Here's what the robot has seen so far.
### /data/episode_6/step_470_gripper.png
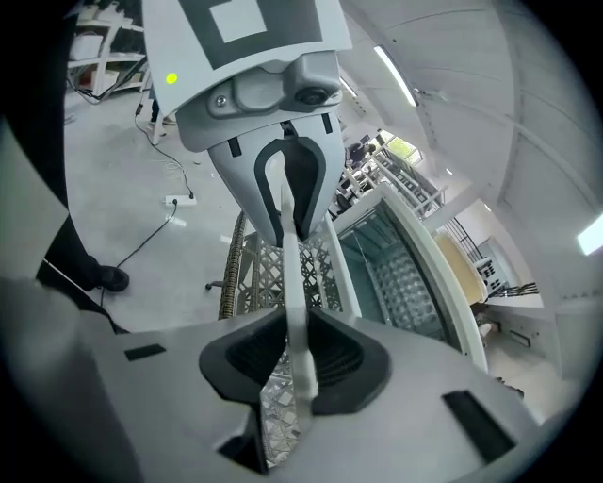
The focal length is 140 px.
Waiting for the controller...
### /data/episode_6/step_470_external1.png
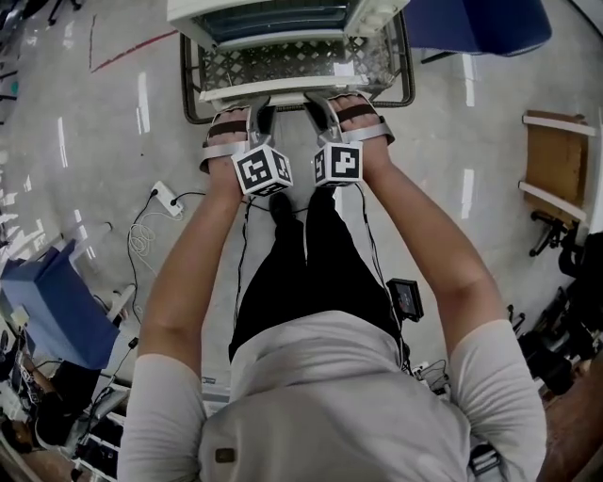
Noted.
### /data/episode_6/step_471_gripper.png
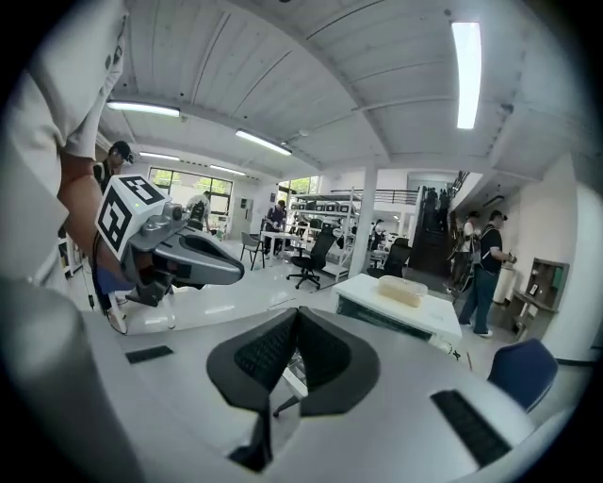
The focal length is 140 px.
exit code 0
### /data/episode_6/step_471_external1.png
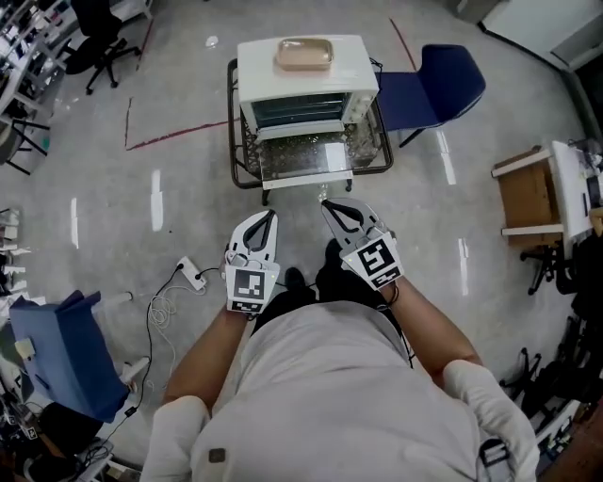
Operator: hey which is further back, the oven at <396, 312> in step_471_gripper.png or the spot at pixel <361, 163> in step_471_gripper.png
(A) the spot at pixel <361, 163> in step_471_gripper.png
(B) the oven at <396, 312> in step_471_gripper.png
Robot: A
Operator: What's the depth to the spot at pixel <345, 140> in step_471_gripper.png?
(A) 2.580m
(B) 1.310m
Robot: A
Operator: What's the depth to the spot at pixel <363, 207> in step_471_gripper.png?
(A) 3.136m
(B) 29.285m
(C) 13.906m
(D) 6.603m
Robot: A
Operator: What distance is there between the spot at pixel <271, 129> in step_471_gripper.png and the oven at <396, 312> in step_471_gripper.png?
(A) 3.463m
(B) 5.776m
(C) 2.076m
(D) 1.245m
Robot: A
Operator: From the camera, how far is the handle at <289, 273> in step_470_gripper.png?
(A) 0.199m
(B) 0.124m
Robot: B
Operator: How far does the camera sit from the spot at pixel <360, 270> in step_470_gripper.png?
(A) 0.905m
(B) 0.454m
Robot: B
